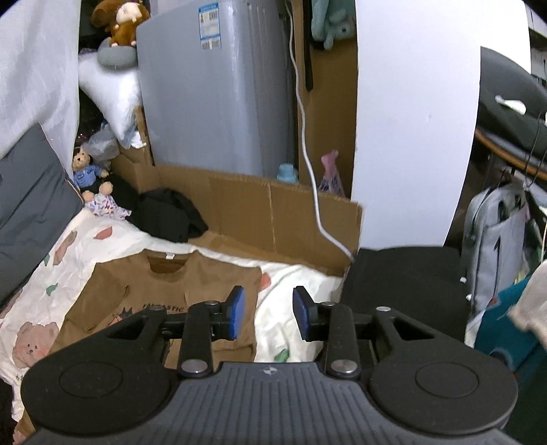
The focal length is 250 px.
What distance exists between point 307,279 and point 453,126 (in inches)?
18.60

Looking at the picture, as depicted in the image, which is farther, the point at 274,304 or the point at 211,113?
the point at 211,113

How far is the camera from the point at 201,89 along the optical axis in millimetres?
638

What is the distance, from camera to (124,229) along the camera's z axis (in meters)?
0.800

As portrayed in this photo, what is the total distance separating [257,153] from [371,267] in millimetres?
478

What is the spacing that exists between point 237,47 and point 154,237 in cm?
65.4

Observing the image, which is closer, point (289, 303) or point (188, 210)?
point (289, 303)

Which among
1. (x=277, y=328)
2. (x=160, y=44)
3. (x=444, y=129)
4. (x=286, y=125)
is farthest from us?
(x=286, y=125)

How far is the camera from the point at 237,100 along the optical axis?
2.055ft

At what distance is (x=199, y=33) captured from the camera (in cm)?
52.7

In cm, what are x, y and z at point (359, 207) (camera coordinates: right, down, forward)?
(18.6, -5.2, 52.2)

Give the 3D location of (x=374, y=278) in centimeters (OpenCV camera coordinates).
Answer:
(20.0, 9.0, 46.5)

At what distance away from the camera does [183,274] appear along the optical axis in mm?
648

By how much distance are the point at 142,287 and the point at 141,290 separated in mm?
15

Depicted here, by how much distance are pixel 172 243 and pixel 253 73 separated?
0.580 meters

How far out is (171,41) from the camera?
57.4 centimetres

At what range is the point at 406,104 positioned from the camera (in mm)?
371

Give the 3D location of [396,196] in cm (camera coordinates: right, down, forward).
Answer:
(25.7, -7.3, 48.1)

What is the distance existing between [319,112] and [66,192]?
99.2cm

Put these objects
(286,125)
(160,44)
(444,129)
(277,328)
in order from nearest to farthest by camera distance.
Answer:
(444,129) → (277,328) → (160,44) → (286,125)

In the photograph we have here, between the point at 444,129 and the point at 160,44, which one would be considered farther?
the point at 160,44

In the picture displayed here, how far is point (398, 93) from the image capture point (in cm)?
36.7

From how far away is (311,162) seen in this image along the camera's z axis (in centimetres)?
88.9
